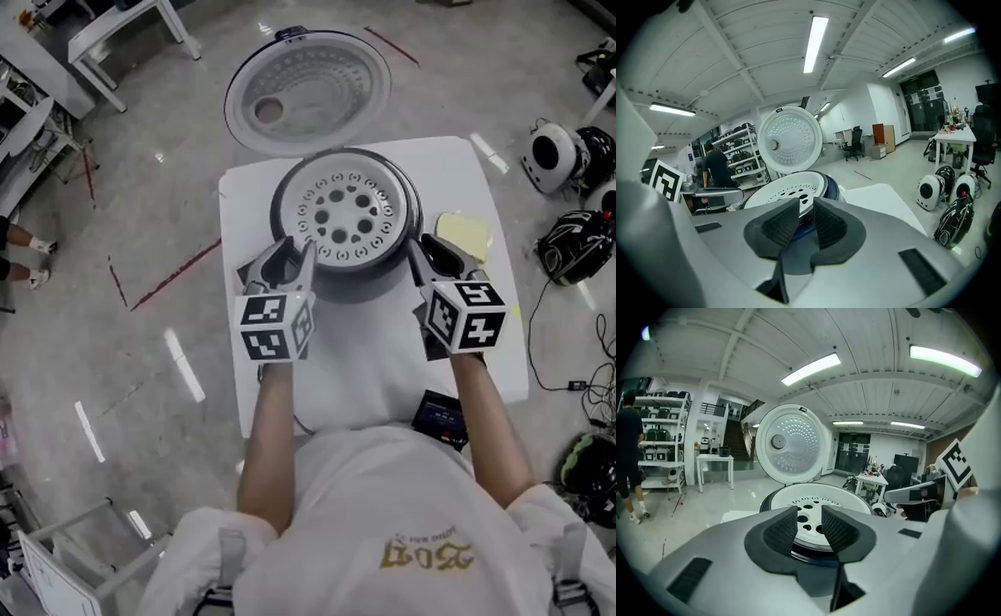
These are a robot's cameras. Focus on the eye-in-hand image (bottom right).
Next, the distance between the round lid at (x=791, y=442) and point (x=735, y=509). In feet, please. Digits only. 5.6
Next, the distance between point (x=864, y=418) and point (x=841, y=381). In feet, please. Digits only. 6.6
Next, the distance between point (x=865, y=466) and point (x=813, y=393). In feet, please. Digits only. 8.2
Next, the distance between point (x=820, y=412) and point (x=800, y=398). In feet, please. Digits only. 3.4
What's farther from the viewpoint: the round lid at (x=791, y=442) or point (x=865, y=466)? point (x=865, y=466)
I'd like to know which is nearer the camera: point (x=841, y=381) or point (x=864, y=418). point (x=841, y=381)
